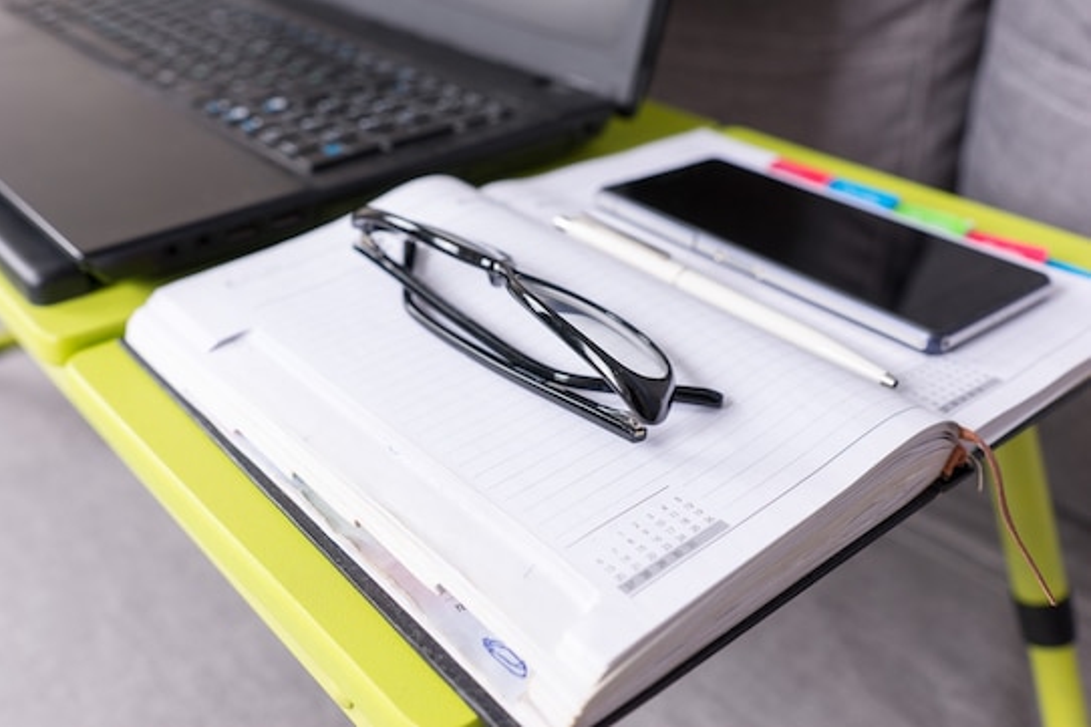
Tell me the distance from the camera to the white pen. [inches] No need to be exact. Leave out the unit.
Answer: 20
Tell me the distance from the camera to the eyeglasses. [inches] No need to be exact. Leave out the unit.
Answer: 18
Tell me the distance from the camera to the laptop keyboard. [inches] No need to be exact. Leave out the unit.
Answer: 26
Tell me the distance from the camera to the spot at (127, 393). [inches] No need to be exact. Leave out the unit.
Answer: 19
